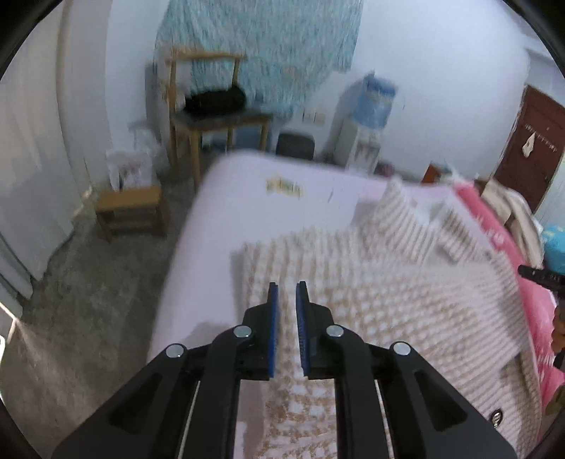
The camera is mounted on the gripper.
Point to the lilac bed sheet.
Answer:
(254, 197)
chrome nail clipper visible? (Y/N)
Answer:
N
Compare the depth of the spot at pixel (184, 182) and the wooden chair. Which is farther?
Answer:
the spot at pixel (184, 182)
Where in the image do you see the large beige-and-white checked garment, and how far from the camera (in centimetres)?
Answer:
(388, 292), 17.7 centimetres
